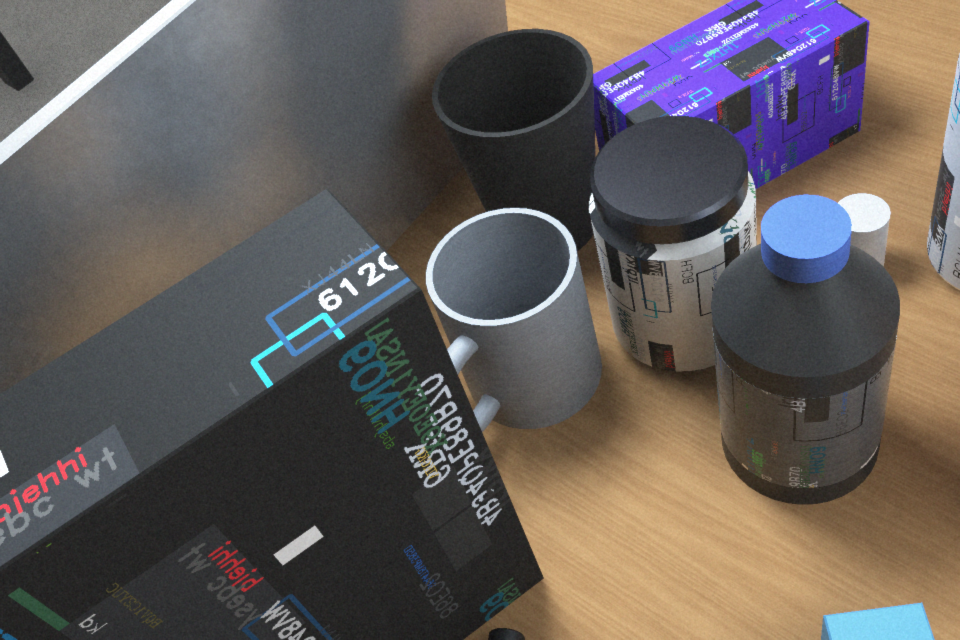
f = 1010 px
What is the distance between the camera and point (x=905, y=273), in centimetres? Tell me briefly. Roughly 49.8 cm.
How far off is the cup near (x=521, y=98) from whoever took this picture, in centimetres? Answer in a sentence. The depth is 54.3 cm.
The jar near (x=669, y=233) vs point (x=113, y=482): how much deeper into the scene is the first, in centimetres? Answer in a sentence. Depth difference is 14.4 cm.
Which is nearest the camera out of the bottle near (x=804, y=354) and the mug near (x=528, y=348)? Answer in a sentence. The nearer one is the bottle.
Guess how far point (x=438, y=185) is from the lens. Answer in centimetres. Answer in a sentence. I'd say 60.3 cm.
